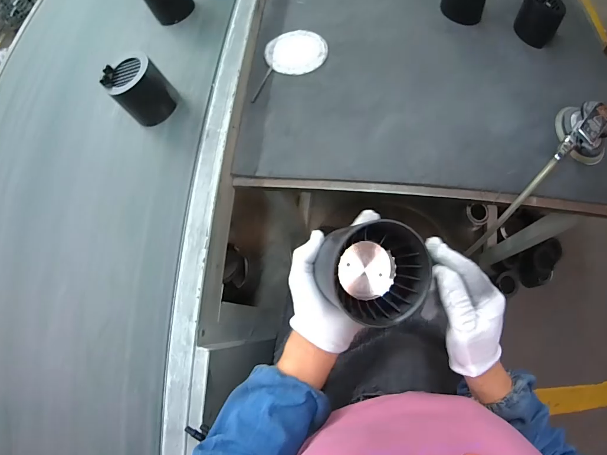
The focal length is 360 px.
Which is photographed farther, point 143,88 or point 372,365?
point 143,88

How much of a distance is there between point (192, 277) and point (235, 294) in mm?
653

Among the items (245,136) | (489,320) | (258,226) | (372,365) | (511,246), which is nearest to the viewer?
(489,320)

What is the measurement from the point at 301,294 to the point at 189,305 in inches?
7.32

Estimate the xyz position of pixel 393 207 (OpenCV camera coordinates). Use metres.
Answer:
(0.331, -0.074, 1.308)

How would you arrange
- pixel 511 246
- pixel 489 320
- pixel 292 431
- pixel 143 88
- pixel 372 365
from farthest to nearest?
1. pixel 511 246
2. pixel 143 88
3. pixel 372 365
4. pixel 292 431
5. pixel 489 320

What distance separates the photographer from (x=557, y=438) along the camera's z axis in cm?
28.1

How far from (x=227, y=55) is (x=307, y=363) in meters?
0.521

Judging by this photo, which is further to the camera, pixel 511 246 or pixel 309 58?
pixel 511 246

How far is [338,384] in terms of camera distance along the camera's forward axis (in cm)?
40.4

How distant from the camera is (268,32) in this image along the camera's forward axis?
0.644 meters

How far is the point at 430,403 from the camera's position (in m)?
0.296

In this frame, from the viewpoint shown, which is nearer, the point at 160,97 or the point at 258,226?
the point at 160,97

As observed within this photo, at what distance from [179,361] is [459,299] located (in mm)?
374

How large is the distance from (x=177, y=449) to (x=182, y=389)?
96mm

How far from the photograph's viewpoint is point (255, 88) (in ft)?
2.009

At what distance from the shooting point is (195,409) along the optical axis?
17.45 inches

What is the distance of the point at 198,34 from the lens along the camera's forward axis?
62.2 cm

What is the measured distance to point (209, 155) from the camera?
0.537 metres

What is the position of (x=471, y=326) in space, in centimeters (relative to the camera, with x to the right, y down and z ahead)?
(14.7, 8.5, 28.4)

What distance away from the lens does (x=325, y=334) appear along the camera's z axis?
377 mm

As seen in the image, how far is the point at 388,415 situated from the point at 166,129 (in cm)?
54.0

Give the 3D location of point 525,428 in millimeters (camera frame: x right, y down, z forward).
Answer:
(228, 197, 273)
